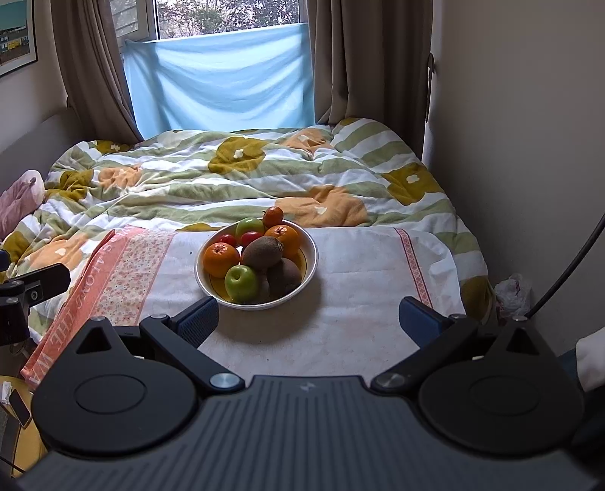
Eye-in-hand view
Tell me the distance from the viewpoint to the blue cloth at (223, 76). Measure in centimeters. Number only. 139.5
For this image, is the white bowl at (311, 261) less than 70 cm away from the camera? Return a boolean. true
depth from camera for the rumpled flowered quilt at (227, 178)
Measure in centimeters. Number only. 103.2
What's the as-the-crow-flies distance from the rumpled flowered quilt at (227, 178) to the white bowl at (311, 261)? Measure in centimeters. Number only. 70.9
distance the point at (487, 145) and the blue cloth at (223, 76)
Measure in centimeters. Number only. 139.3
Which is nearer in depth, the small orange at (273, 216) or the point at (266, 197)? small orange at (273, 216)
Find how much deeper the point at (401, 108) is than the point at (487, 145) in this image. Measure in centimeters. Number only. 48.1
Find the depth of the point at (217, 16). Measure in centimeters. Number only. 118.9
